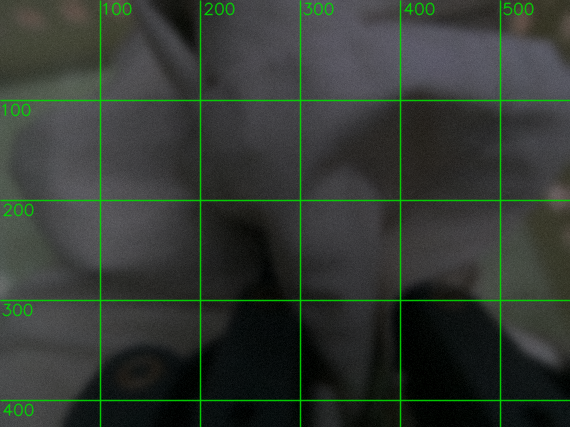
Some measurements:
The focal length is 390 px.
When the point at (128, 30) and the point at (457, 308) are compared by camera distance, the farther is the point at (128, 30).
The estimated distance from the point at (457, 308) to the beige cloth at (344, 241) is twenty-six millimetres.
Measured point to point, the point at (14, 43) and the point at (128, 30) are forty-three millimetres apart.
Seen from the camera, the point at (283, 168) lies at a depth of sixty-three millimetres.
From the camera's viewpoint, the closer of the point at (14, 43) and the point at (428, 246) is the point at (428, 246).
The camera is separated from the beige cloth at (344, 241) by sixty-seven millimetres.
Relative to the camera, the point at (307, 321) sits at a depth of seventy-one millimetres.
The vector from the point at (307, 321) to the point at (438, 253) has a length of thirty millimetres.
